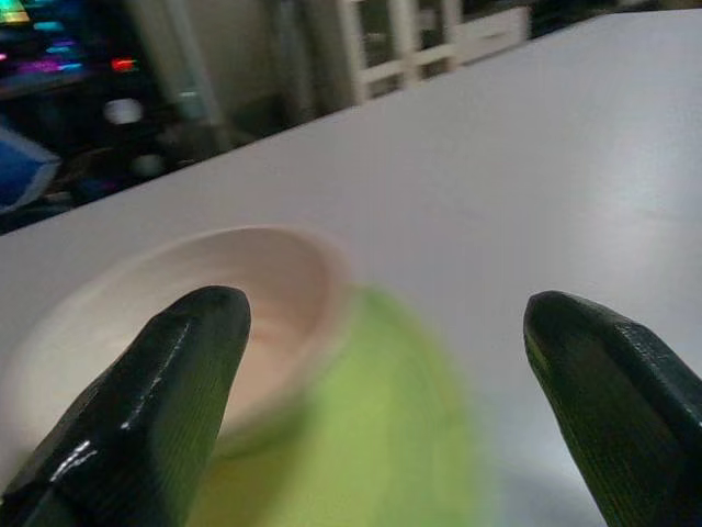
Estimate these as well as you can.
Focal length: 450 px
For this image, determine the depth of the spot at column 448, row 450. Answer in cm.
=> It's about 19.1 cm away.
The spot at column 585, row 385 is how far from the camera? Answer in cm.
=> It's about 7.9 cm away.
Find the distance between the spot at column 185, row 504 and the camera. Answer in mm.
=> That's 70 mm.
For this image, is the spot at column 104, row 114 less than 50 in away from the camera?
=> Yes
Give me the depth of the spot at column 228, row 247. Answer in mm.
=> It's roughly 256 mm from the lens.
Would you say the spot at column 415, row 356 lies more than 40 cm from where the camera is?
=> No
